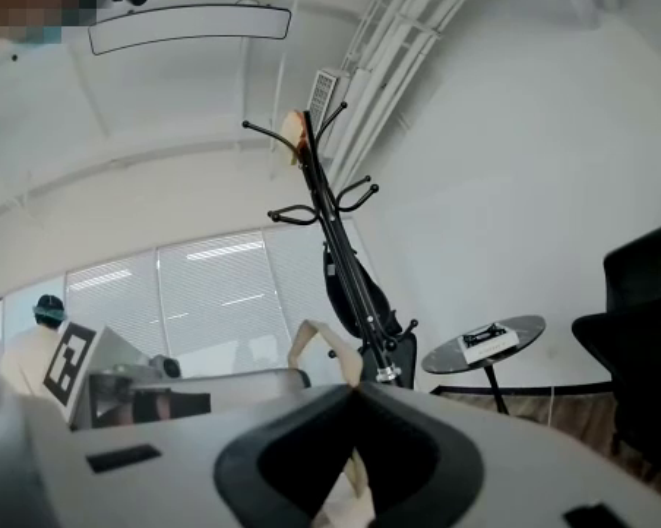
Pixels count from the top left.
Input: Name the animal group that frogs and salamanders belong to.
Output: Frogs and salamanders are amphibians.
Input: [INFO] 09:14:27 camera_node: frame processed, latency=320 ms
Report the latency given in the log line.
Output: The latency is 320 ms.
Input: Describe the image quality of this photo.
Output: The photo is somewhat soft and shows wide-angle distortion, but the main objects are easy to make out.
Input: Which one's nearer, the point at x=242, y=164 or the coat stand located at x=342, y=246? Answer in a sentence.
Output: Between the point at x=242, y=164 and the coat stand located at x=342, y=246, the lens is nearest to the coat stand located at x=342, y=246.
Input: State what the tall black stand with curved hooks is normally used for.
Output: It is normally used for hanging coats, hats and bags.
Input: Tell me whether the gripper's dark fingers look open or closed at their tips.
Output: The gripper looks closed, with its dark fingers meeting at the tips.
